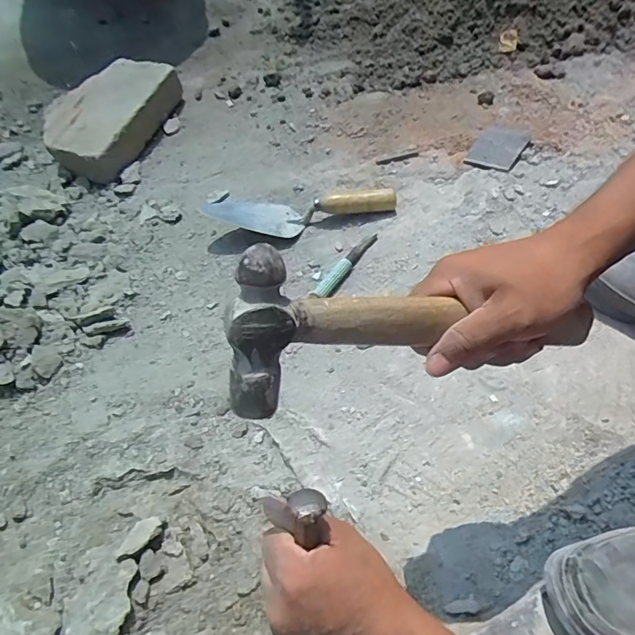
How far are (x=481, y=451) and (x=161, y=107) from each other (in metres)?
0.924

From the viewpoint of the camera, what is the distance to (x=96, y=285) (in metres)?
0.772

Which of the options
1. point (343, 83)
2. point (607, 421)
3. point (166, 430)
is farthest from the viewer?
point (343, 83)

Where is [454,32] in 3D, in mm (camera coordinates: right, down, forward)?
(323, -671, 1143)

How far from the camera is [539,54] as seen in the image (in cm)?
108.6

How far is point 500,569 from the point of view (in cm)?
46.1

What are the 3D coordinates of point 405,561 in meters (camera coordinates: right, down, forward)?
(0.085, 0.237, 0.471)

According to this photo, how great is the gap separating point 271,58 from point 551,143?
0.684m

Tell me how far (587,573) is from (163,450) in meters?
0.450

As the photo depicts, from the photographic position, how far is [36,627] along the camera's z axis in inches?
18.87

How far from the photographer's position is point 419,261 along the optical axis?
2.348ft

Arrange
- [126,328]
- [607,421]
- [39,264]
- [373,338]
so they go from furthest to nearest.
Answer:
[39,264], [126,328], [607,421], [373,338]

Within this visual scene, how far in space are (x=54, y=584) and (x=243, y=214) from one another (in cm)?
55.9

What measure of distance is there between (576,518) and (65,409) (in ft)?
1.964

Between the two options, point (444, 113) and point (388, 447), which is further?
point (444, 113)

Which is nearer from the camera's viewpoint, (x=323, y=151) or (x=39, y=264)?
(x=39, y=264)

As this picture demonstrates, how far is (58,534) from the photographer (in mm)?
541

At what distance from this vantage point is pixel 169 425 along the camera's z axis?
60.8 cm

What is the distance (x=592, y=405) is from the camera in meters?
0.548

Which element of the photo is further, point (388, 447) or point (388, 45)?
point (388, 45)

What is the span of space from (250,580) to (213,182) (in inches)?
27.01

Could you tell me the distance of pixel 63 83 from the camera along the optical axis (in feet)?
4.365

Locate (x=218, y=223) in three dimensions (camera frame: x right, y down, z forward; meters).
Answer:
(-0.169, -0.160, 0.831)
